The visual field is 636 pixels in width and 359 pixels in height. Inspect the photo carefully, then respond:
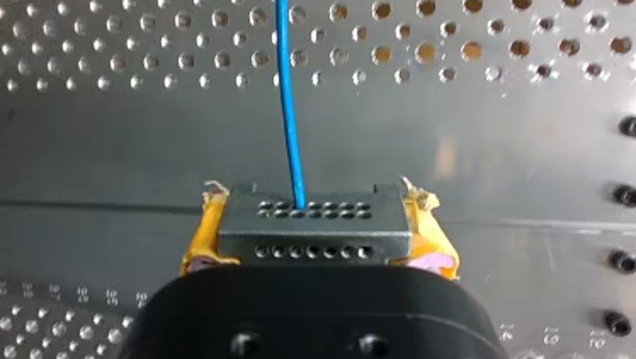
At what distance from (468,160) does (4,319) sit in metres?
0.30

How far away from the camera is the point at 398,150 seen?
265 millimetres

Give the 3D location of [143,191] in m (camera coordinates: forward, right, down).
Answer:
(0.287, -0.098, 0.007)

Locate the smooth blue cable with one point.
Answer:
[288, 82]

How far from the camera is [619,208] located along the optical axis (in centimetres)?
24.2

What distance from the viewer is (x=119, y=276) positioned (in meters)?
0.30

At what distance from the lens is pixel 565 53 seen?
23.8 cm

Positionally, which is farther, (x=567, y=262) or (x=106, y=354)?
(x=106, y=354)

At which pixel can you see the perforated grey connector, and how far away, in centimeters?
(310,240), 10.9 centimeters

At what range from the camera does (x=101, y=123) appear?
0.944ft

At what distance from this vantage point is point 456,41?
249mm

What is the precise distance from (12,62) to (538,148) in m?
0.29

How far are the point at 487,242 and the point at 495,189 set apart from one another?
0.03 m

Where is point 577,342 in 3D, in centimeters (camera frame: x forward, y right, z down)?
(25.9, 13.1, 8.2)

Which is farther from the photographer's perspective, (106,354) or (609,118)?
(106,354)

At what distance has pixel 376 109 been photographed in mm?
264

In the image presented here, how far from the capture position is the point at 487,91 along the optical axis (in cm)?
24.9

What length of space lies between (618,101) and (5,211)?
0.34m
